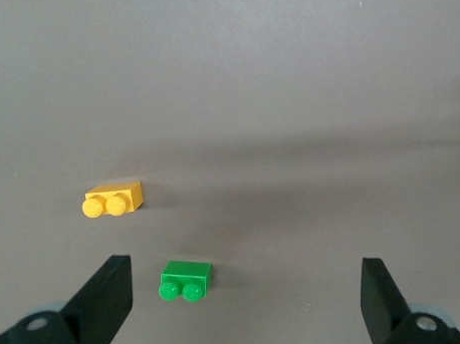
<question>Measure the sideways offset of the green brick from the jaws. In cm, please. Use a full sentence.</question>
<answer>The lateral offset of the green brick from the gripper fingertips is 10.8 cm left.</answer>
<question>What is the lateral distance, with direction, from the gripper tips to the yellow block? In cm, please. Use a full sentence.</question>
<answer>To line the gripper up with the yellow block, it needs to move 18.8 cm left.</answer>
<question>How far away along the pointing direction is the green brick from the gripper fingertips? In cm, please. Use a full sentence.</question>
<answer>Along the gripper's pointing direction, the green brick lies ahead of the fingertips by 34.7 cm.</answer>
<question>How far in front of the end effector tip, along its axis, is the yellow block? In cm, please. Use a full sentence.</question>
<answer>In the gripper's forward direction, the gap from the tips to the yellow block measures 33.0 cm.</answer>
